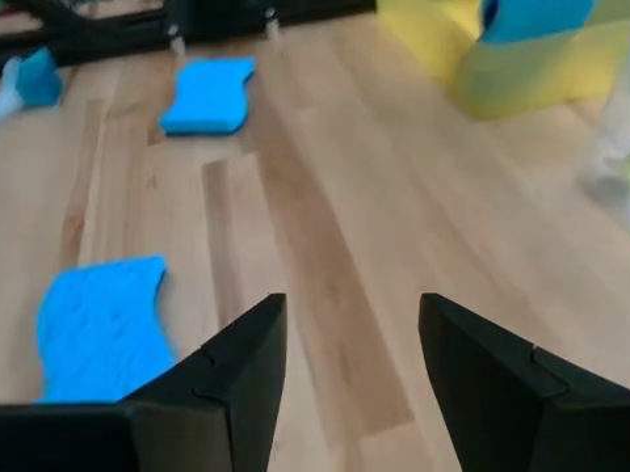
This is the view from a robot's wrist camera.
**Depth of the spot at <449, 80> minus depth of the spot at <120, 303>?**
12.7 cm

**Depth of the spot at <263, 192> minus depth of the spot at <478, 290>?**
6.8 cm

**Depth of the spot at <12, 87> minus depth of the spot at <600, 64>?**
6.8 cm

